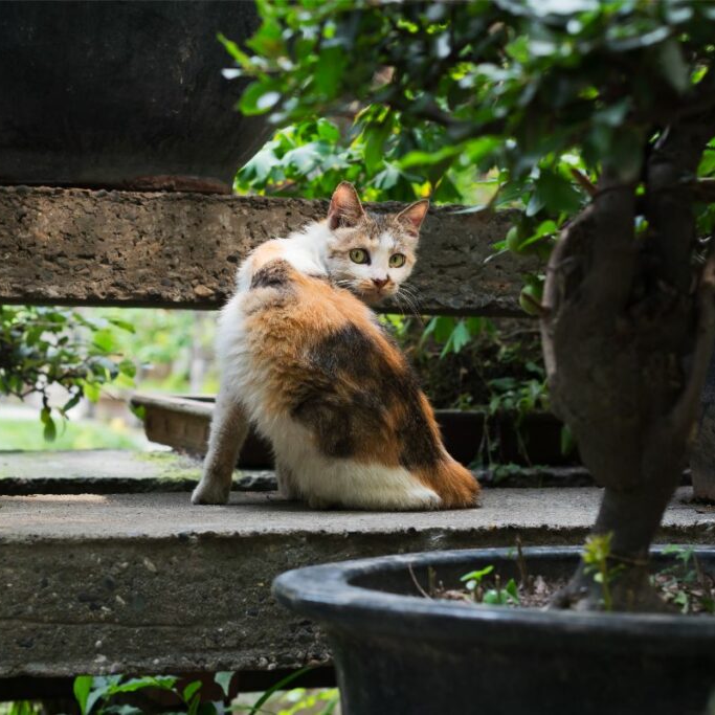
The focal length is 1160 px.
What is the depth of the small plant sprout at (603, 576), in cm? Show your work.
Endpoints: (591, 534), (609, 610)
True size: about 9.5 cm
Size in pixels = sqrt((609 - 591)^2 + (610 - 534)^2) = 78 px
Depth = focal length * true size / size in pixels = 1160 * 9.5 / 78 = 141.3 cm
